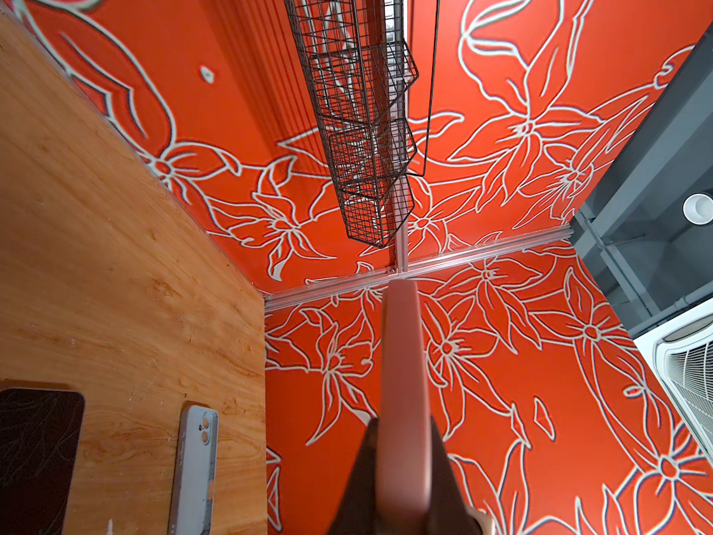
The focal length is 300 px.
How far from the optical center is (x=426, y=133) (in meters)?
0.484

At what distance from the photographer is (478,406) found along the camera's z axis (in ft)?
2.358

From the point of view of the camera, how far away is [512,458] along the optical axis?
659 mm

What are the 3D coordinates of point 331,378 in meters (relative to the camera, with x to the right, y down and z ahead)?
(-0.058, 0.268, 0.811)

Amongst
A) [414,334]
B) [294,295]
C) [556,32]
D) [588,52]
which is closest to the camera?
[414,334]

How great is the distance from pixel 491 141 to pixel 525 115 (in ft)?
0.234

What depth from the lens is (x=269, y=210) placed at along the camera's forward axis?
647 mm

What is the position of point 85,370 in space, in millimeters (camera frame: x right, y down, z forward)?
(-259, 93, 337)

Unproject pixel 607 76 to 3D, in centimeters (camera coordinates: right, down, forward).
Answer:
(45.1, -32.2, 48.6)

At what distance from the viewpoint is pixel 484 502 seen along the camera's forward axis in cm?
63.5

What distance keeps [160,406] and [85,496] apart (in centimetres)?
11.2

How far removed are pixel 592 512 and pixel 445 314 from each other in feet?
1.616

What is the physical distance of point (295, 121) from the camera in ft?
1.639

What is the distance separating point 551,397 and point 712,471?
1.106 feet

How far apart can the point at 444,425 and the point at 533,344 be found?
30.7 centimetres

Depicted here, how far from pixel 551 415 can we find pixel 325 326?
23.79 inches

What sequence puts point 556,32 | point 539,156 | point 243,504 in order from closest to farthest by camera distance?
point 556,32, point 243,504, point 539,156

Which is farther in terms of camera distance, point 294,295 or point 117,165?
point 294,295

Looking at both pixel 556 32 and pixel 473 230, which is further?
pixel 473 230

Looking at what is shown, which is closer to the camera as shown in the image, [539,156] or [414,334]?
[414,334]

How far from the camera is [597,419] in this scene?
2.156ft

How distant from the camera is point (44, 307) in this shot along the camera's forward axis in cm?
31.2

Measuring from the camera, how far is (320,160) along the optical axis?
22.34 inches
